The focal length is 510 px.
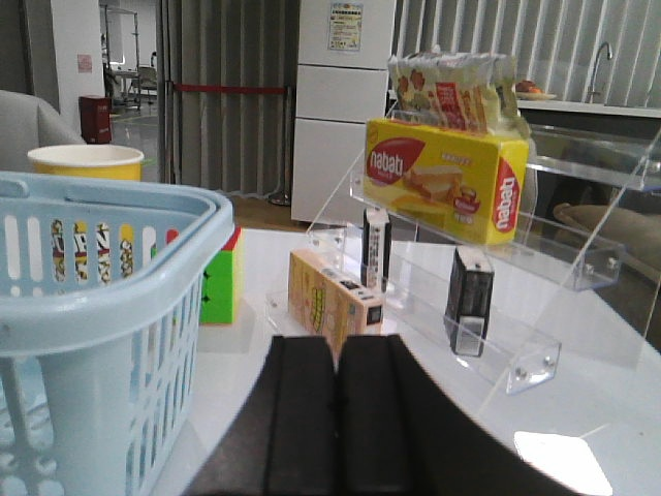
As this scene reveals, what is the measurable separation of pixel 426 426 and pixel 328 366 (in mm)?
26

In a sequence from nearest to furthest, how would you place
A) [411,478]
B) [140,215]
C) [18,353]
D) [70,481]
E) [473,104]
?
[411,478]
[18,353]
[70,481]
[140,215]
[473,104]

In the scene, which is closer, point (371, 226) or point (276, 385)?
point (276, 385)

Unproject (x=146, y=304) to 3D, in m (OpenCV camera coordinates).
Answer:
(-0.084, 0.032, 0.236)

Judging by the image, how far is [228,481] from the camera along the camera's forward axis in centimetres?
7.0

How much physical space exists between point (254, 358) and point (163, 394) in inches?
7.78

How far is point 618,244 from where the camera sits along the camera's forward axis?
395 millimetres

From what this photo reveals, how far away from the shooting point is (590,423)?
46.4 cm

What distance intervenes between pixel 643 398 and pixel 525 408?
13.2 centimetres

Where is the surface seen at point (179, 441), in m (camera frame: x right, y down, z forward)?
(-0.118, 0.164, 0.408)

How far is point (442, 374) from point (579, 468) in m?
0.149

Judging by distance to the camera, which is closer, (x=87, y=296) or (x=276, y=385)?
(x=276, y=385)

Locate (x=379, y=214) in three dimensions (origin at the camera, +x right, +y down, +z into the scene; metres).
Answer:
(0.054, -0.022, 0.524)

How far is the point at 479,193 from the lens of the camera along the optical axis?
0.449 metres

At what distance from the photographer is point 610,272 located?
1.285 feet

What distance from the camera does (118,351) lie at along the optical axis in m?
0.246

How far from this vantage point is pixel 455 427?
79mm

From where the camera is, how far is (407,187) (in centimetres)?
53.6

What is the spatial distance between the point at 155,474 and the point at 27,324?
190 mm

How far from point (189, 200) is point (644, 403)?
47.0cm

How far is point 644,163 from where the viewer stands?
0.375 metres

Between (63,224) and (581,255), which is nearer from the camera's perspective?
(581,255)

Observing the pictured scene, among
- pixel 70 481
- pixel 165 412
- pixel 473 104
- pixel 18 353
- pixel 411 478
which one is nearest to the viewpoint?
pixel 411 478
